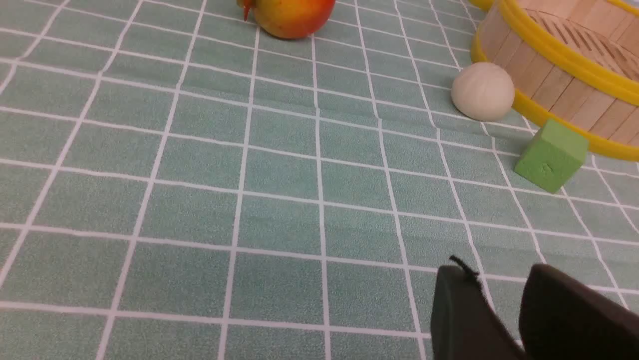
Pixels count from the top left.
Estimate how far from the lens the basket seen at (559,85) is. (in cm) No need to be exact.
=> approximately 37 cm
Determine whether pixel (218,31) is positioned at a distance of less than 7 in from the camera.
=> nope
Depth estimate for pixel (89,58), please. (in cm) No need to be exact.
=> approximately 30 cm
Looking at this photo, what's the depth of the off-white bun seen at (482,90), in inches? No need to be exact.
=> approximately 14 in
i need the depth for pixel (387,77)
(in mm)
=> approximately 384 mm
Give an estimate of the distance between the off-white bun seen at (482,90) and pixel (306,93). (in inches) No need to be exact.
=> approximately 6 in
